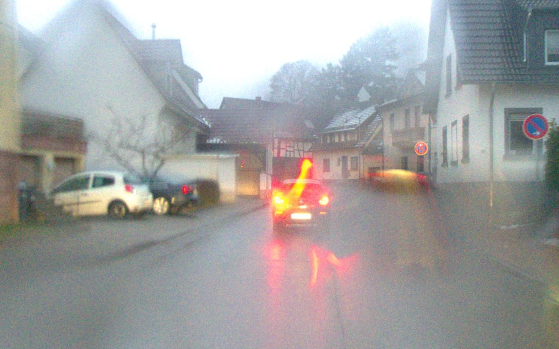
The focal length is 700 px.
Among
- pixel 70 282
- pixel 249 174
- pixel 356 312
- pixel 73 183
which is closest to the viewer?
pixel 356 312

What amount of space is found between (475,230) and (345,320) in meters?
13.5

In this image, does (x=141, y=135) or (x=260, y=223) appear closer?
(x=260, y=223)

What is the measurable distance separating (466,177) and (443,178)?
201 inches

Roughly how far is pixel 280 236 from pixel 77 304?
34.6 ft

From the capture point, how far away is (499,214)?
75.4 feet

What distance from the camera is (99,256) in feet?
41.0

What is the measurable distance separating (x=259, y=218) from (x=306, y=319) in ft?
36.8

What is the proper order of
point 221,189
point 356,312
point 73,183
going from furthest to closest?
point 221,189 > point 73,183 > point 356,312

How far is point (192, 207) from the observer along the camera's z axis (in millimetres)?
23549

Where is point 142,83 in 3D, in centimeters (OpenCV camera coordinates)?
(-663, -423, 3384)

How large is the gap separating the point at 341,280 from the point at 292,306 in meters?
2.26

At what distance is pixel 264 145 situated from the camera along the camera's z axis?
152 ft

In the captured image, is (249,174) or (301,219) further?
(249,174)

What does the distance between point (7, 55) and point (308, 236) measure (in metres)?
8.61

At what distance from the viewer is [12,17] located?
16.5m

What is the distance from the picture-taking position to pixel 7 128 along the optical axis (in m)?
16.4

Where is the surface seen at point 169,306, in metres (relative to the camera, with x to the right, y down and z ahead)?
(-1.30, 1.49, 8.24)

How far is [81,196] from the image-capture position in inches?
825

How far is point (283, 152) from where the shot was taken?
79.8 m

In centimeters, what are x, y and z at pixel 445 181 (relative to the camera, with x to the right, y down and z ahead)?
(730, 28, 3058)

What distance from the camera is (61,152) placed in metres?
24.3

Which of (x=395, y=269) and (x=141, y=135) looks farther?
(x=141, y=135)
